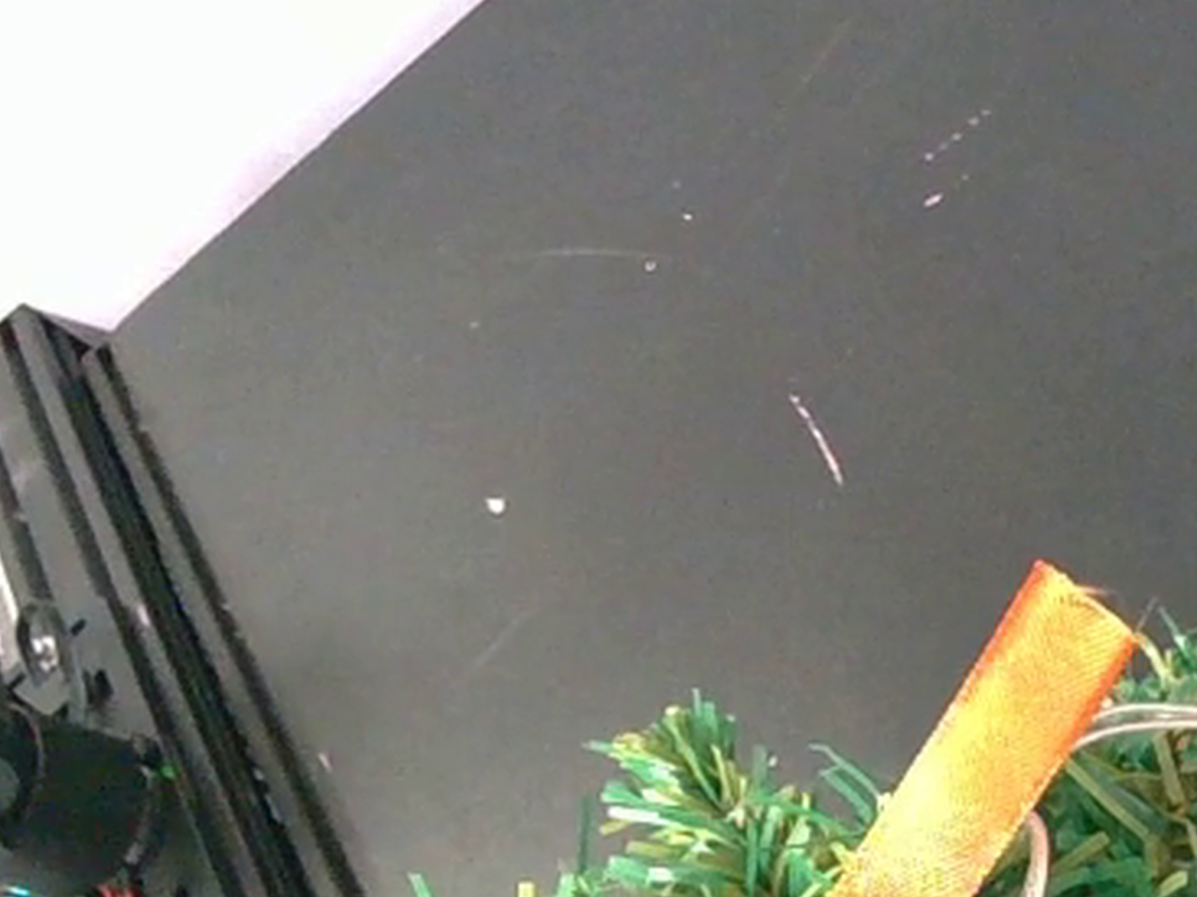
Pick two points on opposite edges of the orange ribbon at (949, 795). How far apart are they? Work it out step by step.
Real size ≈ 1.2 cm
Edge pixels: (908, 769), (1012, 837)
Size in pixels = √((1012 − 908)² + (837 − 769)²) = 124 px
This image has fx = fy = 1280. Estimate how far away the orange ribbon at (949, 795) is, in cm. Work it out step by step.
Distance = focal length × real size / size in pixels = 1280 × 1.2 / 124 = 12.4 cm
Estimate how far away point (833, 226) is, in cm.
48.7
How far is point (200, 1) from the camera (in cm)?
61.5
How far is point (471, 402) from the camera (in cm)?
52.2
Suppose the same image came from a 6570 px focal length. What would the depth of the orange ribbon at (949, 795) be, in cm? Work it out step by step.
Distance = focal length × real size / size in pixels = 6570 × 1.2 / 124 = 63.6 cm
